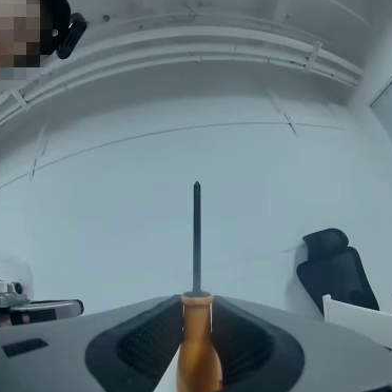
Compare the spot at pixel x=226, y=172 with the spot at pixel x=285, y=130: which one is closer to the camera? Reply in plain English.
I'd say the spot at pixel x=226, y=172.
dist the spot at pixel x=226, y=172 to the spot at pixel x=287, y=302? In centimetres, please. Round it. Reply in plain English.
The distance is about 96 centimeters.
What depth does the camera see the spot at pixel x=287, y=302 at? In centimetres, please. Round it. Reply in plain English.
Looks like 77 centimeters.
